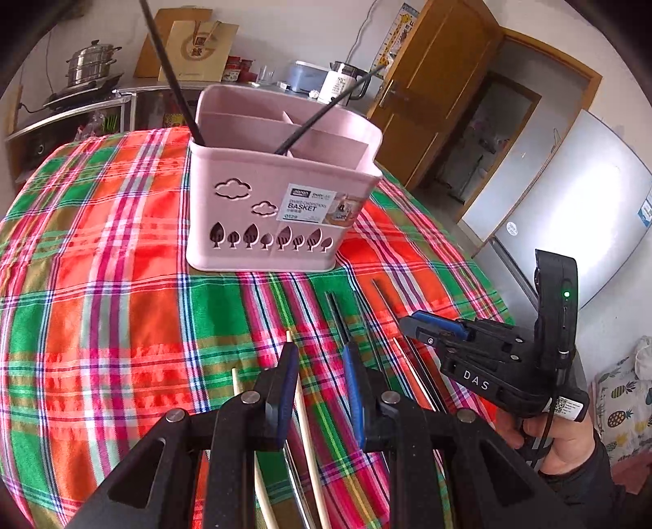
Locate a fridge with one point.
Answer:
(571, 195)

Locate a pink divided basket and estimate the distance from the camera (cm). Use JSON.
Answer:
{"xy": [261, 212], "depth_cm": 17.8}

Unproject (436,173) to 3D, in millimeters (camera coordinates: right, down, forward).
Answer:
(1547, -1523, 2935)

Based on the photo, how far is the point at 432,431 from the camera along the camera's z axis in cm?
6.4

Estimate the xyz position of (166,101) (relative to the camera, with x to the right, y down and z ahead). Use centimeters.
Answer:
(-79.6, -93.3, 81.8)

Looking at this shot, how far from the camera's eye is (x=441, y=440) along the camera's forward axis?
0.062 metres

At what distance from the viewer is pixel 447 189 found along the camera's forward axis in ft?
10.580

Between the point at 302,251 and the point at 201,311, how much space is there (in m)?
0.104

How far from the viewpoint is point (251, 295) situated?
20.2cm

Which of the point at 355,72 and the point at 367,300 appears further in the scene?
the point at 355,72

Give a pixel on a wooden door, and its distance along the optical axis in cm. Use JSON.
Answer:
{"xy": [431, 89], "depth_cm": 104.8}

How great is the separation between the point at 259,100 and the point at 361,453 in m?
0.302

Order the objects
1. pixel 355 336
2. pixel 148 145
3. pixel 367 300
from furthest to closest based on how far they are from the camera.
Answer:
1. pixel 148 145
2. pixel 367 300
3. pixel 355 336

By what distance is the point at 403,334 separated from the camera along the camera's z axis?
0.233 m

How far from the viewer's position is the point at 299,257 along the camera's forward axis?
23.1cm

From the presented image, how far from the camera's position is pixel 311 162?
154 millimetres

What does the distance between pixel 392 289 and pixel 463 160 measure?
385.0 cm

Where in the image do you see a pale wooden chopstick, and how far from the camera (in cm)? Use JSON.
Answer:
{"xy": [305, 429], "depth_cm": 14.7}

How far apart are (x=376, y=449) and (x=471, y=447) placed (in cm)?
3.0

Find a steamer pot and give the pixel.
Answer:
(89, 65)

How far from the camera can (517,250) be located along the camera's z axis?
0.775 meters

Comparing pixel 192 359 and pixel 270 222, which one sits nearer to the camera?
pixel 192 359
